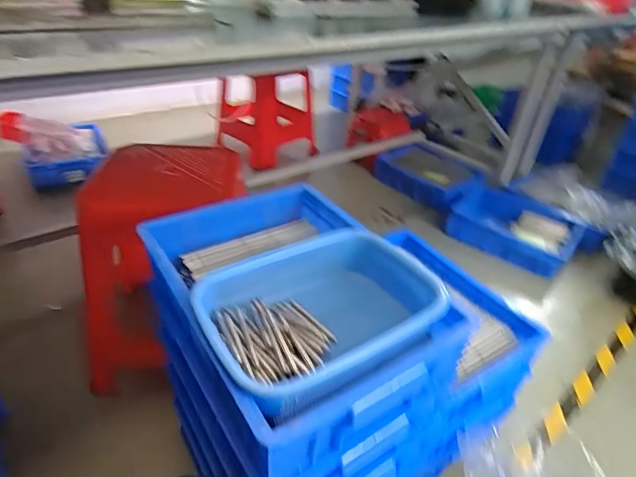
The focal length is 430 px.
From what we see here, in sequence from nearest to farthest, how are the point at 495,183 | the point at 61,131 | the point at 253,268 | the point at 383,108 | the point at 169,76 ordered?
the point at 253,268
the point at 169,76
the point at 61,131
the point at 495,183
the point at 383,108

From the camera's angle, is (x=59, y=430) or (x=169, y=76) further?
(x=59, y=430)

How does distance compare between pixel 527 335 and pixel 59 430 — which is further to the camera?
pixel 59 430

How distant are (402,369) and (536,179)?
5.116 feet

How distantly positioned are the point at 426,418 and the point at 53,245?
3.463ft

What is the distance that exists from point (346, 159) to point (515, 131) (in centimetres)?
70.7

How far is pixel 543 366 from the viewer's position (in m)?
1.093

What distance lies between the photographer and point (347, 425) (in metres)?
0.441

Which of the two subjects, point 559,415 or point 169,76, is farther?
point 559,415

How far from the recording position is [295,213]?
0.748 m

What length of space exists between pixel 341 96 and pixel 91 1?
2027 mm

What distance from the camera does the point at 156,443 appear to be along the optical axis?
95.8 cm

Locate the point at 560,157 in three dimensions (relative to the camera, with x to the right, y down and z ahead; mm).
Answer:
(1204, -402, 2111)

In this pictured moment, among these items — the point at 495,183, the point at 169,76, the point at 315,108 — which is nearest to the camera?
the point at 169,76

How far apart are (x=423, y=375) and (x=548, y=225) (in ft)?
4.162

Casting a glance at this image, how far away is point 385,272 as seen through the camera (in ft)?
2.017

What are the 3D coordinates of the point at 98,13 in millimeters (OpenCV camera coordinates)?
(-352, -360, 682)

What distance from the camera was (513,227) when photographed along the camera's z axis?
1544mm

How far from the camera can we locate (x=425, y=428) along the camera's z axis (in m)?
0.626

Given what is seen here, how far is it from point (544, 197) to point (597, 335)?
2.117ft

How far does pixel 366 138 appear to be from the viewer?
208.5 cm

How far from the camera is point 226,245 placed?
698 mm

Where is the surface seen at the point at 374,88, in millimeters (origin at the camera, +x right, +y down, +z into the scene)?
(314, -835, 2373)
